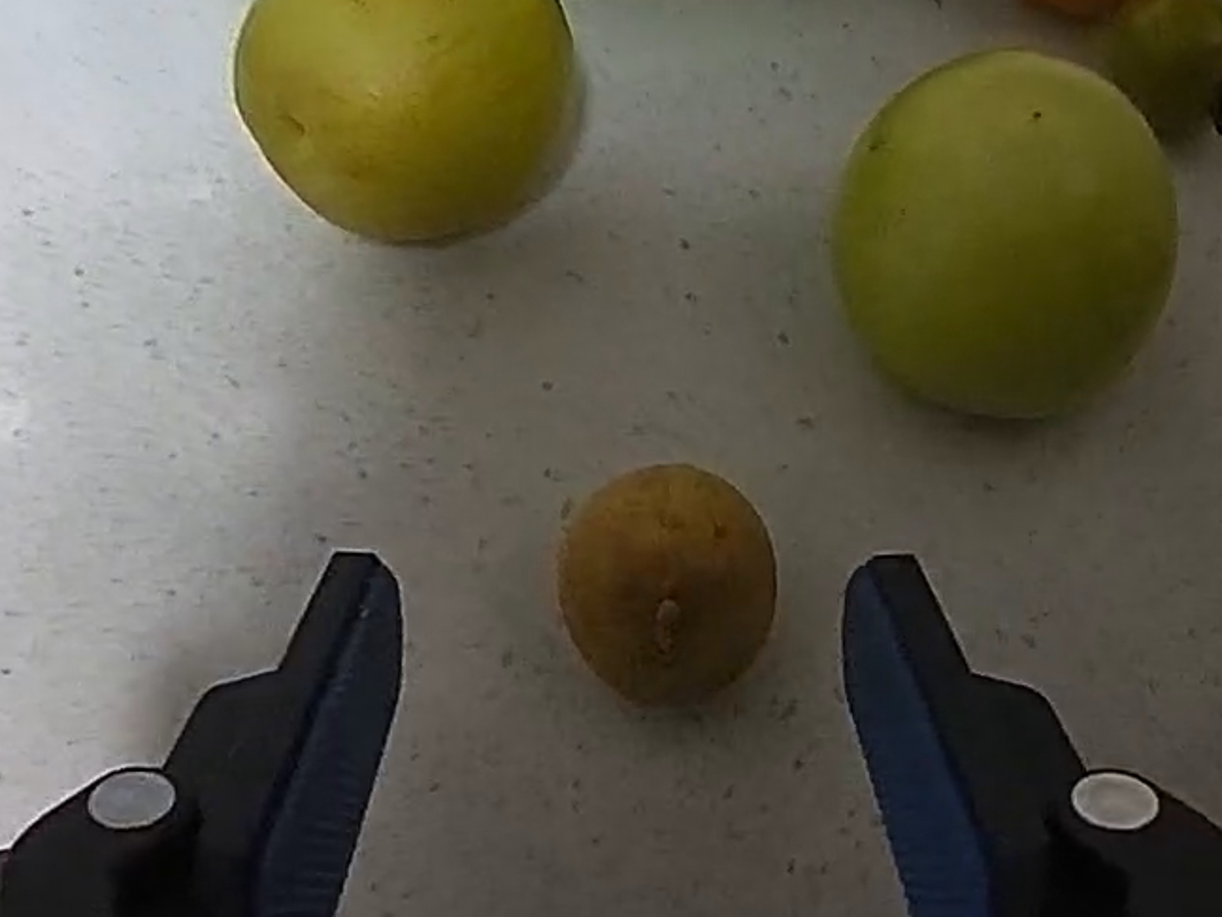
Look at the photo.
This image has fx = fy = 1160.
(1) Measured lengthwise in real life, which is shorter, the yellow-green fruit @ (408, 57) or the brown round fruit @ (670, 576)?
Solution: The brown round fruit
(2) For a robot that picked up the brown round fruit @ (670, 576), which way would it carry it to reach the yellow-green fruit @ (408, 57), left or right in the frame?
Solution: Left
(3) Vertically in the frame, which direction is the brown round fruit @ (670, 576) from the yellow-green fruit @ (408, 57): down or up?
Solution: Down
